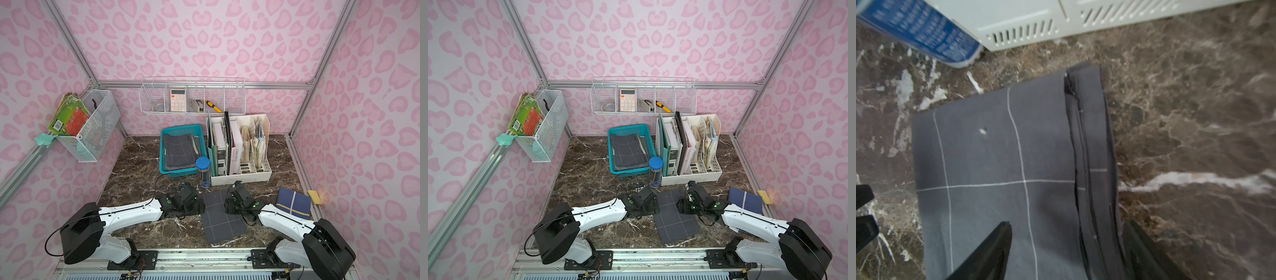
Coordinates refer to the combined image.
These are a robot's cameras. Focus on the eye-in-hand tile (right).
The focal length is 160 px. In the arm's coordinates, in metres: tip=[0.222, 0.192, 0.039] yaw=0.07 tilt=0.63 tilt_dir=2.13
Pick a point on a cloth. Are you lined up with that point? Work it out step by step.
Cloth: pixel (1066, 243)
Spot straight below the gripper: (1073, 220)
Offset right in the image ≈ -0.005 m
Offset up in the image ≈ -0.016 m
Image right, in the arm's axes = (cos(yaw), sin(yaw)) = (cos(0.07), sin(0.07)) = (0.998, 0.070)
Image up, in the arm's axes = (-sin(yaw), cos(yaw)) = (-0.070, 0.998)
Move = offset right · image right + offset up · image up = -0.005 · (0.998, 0.070) + (-0.016) · (-0.070, 0.998) = (-0.004, -0.016) m
Target = tip + move = (0.222, 0.192) + (-0.004, -0.016) = (0.218, 0.176) m
Distance to move = √((-0.004)² + (-0.016)²) = 0.016 m
Lined up (within 0.02 m)? 0.016 < 0.02, so yes
